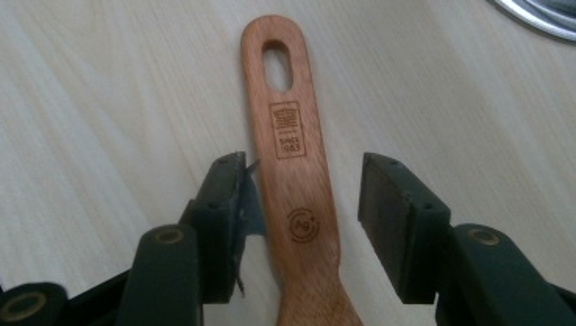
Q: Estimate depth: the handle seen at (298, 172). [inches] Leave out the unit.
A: 5
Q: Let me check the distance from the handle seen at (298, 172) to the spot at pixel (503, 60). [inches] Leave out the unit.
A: 4
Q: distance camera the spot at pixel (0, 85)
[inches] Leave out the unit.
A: 5
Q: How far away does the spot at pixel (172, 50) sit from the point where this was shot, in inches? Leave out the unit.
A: 5
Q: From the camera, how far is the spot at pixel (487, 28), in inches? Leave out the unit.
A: 6
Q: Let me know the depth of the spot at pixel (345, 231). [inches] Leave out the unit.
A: 5
